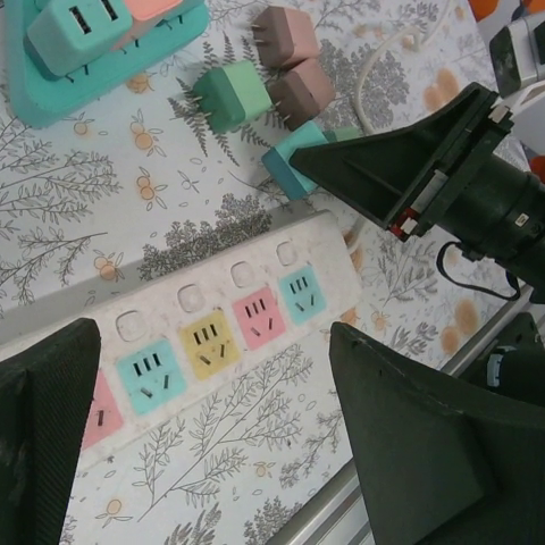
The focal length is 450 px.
[request] What's the remaining forward stroke to the teal plug at (x=232, y=91)?
[reply] about 8.7 inches
[request] L/R offset to the teal socket strip from the tips?
[reply] 3.7 inches left
[request] Is the teal plug at (x=232, y=91) located on the left relative to the gripper in this image? True or false?
[reply] false
